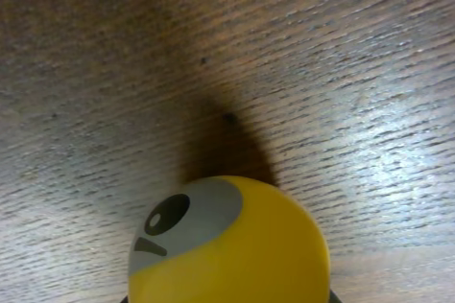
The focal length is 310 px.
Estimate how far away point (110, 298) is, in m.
0.137
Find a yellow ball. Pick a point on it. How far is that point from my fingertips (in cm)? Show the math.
Where the fingertips would meet: at (219, 285), depth ≈ 9.5 cm
Yellow ball: at (229, 258), depth ≈ 6.0 cm
Ahead = object depth − fingertip depth = 6.0 − 9.5 = -3.5 cm
Right of the fingertips ≈ 0.2 cm
Down from the fingertips ≈ -1.8 cm
Straight-line distance = √(ahead² + right² + down²) = √((-3.5)² + 0.2² + (-1.8)²) = 3.9 cm
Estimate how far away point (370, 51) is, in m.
0.073
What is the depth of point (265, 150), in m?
0.089
